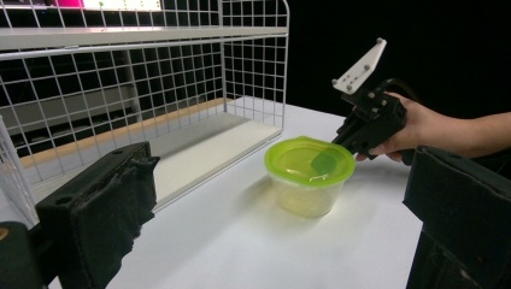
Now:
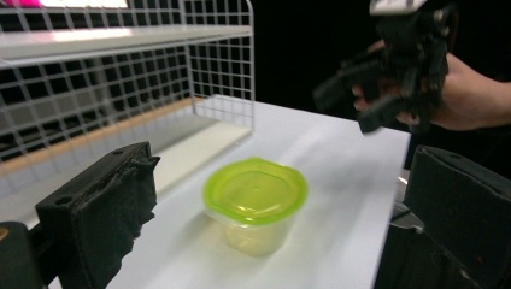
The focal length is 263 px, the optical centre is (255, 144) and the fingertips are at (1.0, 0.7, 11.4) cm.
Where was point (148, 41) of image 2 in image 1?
[184, 37]
